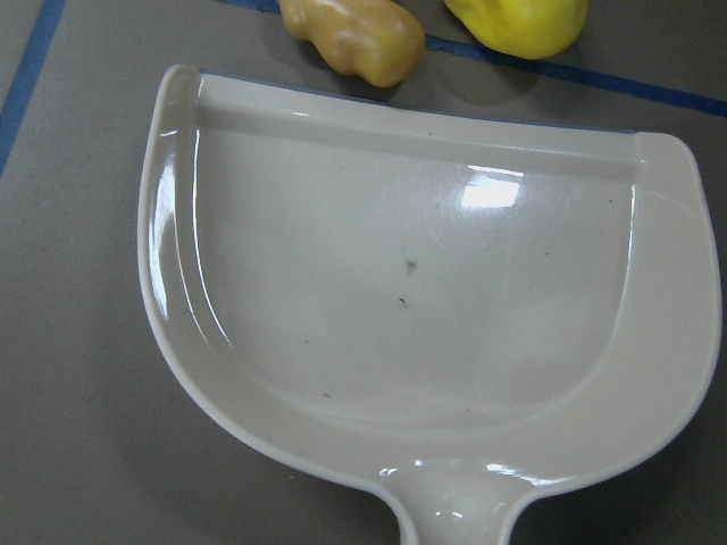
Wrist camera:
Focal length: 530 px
Now find how far the spot at (248, 352) is from the empty pan located at (419, 307). Don't use digits. eight centimetres
distance from the spot at (327, 404) to the spot at (139, 459)? Don't use digits. eight centimetres
how far away is the empty pan located at (419, 307) from the camera in this shot
Don't use digits. twenty-three centimetres
How far off is the spot at (187, 156) from whoever took this picture? Don't use digits. twenty-three centimetres
If you stretched a string from the spot at (187, 156) straight to the spot at (233, 475), how long would it be? Don't use digits. fourteen centimetres
